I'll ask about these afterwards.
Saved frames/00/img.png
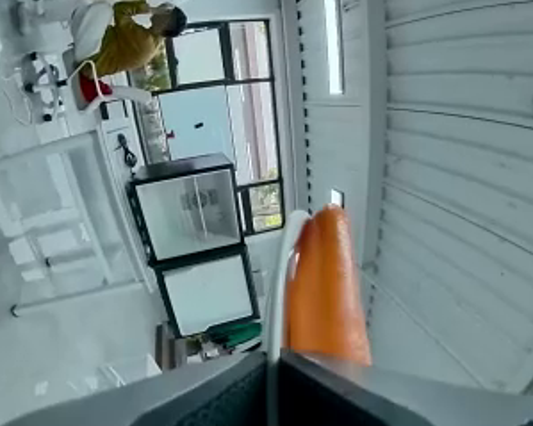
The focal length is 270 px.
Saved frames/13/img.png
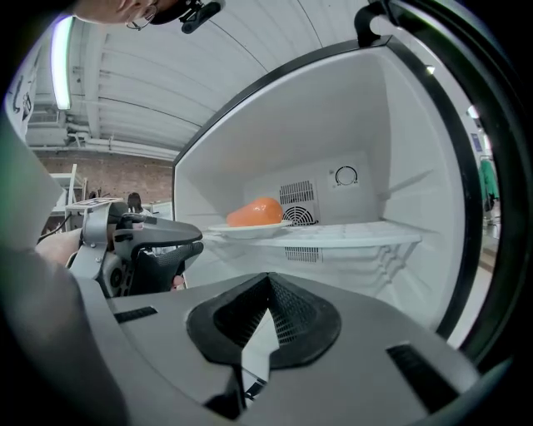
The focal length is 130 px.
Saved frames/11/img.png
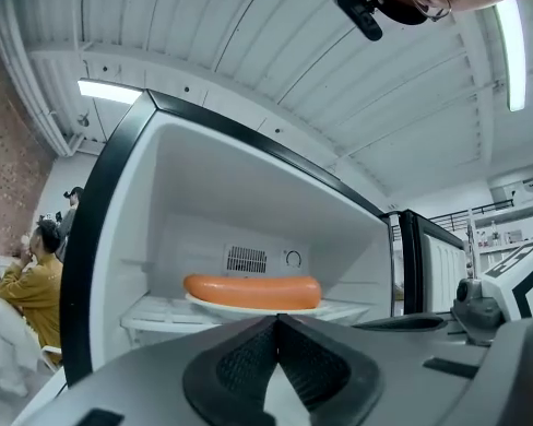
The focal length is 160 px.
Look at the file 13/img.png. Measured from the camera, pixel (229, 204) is 35 centimetres away.
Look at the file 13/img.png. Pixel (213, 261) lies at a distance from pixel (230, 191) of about 19 centimetres.
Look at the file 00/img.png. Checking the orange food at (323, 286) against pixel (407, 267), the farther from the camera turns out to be pixel (407, 267).
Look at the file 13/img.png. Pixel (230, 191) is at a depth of 35 centimetres.
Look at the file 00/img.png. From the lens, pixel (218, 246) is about 129 centimetres away.
